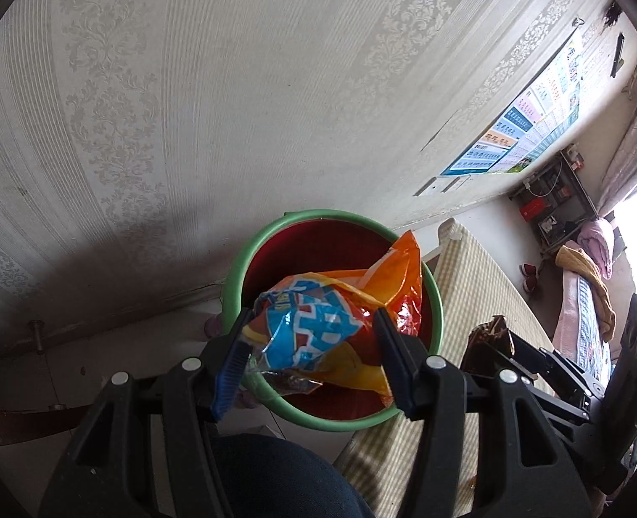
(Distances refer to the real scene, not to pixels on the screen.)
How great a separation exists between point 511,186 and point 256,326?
2182mm

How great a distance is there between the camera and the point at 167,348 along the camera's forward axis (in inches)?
21.96

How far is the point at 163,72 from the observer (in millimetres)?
128

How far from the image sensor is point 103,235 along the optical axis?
0.244 meters

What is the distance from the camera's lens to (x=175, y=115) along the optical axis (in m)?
0.171

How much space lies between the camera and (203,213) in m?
0.327

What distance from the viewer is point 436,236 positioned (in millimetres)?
1130

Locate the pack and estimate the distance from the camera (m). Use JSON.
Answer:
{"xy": [488, 341], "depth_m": 0.146}

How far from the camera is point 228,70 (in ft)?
0.515

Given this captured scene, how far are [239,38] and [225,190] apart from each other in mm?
198

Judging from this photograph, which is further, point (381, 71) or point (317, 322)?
point (381, 71)

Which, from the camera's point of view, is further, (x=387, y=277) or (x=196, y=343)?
(x=196, y=343)

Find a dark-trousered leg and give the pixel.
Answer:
[274,484]

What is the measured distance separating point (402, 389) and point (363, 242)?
0.880 ft

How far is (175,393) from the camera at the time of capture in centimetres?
5.9

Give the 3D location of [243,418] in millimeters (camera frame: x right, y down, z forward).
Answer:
(-192, 419, 564)

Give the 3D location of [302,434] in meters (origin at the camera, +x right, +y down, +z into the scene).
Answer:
(-0.043, 0.486, 0.598)

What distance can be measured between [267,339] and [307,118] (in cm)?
24.4
